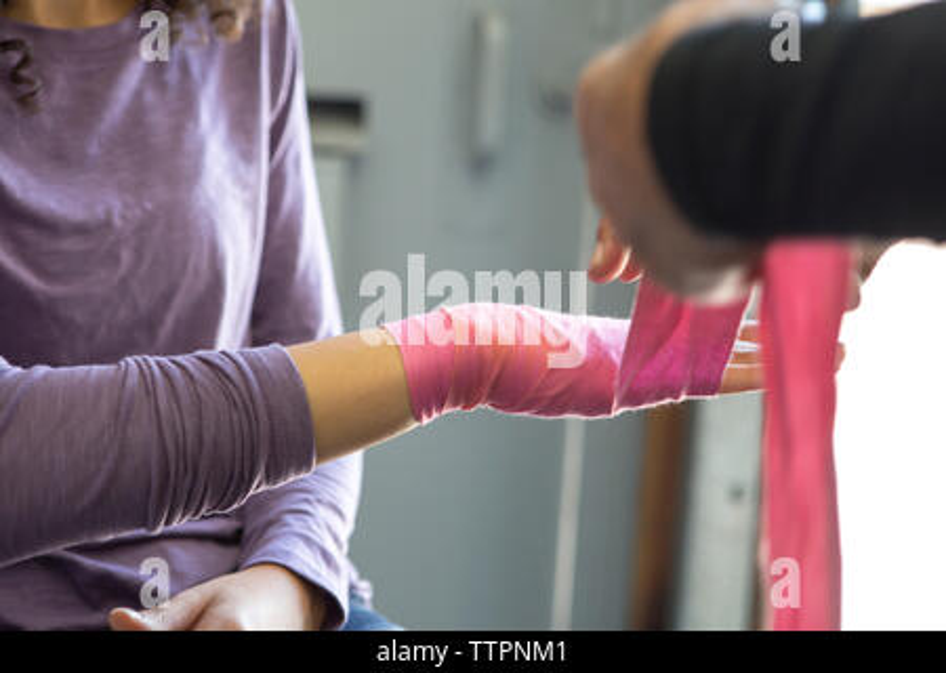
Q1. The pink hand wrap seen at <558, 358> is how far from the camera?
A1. 104.6 centimetres.

